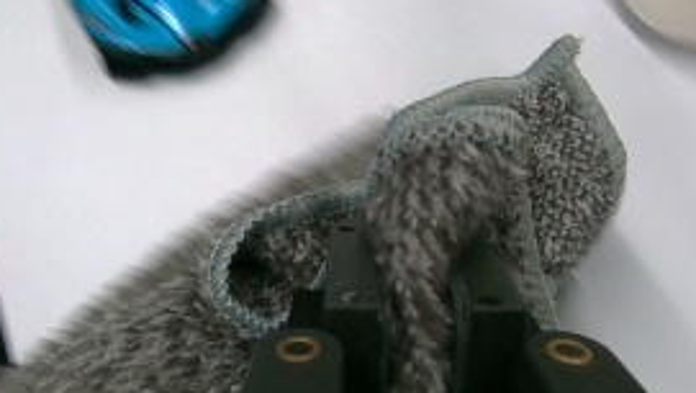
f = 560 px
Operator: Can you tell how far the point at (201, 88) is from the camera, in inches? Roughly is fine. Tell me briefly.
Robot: Along the camera's viewing axis, the point at (201, 88) is 8in out.
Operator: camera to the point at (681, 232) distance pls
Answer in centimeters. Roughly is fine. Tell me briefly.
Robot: In this image, the depth of the point at (681, 232) is roughly 17cm.
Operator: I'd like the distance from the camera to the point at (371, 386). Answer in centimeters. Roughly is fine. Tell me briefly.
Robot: The point at (371, 386) appears at a camera distance of 8cm.
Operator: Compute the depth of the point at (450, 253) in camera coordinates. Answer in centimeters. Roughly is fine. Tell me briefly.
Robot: Relative to the camera, the point at (450, 253) sits at a depth of 8cm.
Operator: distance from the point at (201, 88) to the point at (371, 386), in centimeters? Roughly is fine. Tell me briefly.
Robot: A straight line from the point at (201, 88) to the point at (371, 386) would be 16cm long.
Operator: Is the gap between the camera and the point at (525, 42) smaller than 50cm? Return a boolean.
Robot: true
